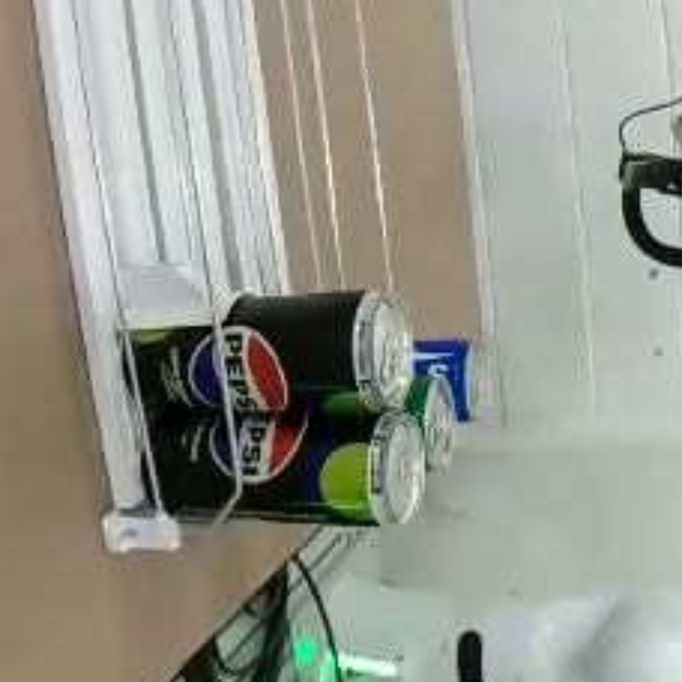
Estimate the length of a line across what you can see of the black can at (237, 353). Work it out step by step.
True size ≈ 13.3 cm
Edges: (136, 356), (411, 348)
Apparent size = √((411 − 136)² + (356 − 348)²) = 275 px
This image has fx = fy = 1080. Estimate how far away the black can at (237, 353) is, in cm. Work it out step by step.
Distance = focal length × true size / apparent size = 1080 × 13.3 / 275 = 52.2 cm
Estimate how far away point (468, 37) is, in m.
2.026
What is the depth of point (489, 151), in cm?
209.0
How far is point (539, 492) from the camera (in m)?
2.241
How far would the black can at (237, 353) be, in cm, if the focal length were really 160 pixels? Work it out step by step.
Distance = focal length × true size / apparent size = 160 × 13.3 / 275 = 7.7 cm
